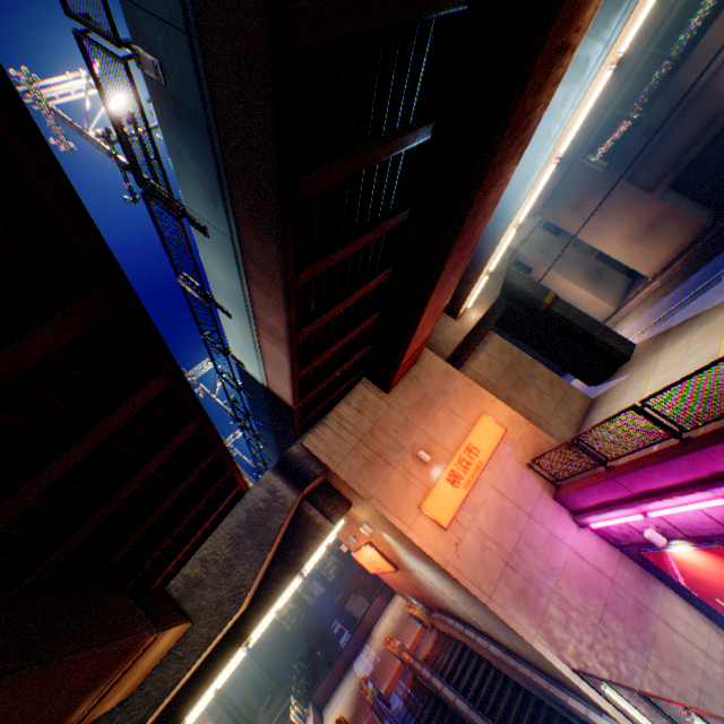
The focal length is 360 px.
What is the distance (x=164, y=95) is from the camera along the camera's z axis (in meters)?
4.93

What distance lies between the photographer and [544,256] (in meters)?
29.7

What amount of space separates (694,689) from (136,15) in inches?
756

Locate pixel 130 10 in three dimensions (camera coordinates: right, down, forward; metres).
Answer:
(-2.74, -4.16, 4.29)

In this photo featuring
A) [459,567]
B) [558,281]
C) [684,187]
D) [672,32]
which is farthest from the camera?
[558,281]

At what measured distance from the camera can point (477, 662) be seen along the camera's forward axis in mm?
13375

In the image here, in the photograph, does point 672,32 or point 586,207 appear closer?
point 672,32

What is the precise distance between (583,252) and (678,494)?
2740 cm

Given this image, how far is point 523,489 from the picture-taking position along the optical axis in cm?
1273

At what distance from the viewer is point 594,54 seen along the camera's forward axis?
8445 mm

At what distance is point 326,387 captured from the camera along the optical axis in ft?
43.0

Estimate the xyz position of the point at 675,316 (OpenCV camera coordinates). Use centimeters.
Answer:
(1420, -207, 1638)

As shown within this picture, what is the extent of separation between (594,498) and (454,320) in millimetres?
8776

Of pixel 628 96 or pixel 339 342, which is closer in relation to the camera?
pixel 339 342

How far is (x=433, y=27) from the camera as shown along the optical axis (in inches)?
212

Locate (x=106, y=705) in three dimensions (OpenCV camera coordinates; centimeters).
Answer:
(-571, 769, 811)

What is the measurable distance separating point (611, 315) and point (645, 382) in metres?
15.8

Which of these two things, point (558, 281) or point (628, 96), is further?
point (558, 281)

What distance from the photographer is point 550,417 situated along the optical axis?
58.4 feet

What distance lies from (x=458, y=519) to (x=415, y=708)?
26.0 feet

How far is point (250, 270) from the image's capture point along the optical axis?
6750 mm

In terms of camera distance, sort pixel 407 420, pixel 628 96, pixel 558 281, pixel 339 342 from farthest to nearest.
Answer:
pixel 558 281 → pixel 628 96 → pixel 407 420 → pixel 339 342

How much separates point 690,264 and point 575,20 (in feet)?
71.6
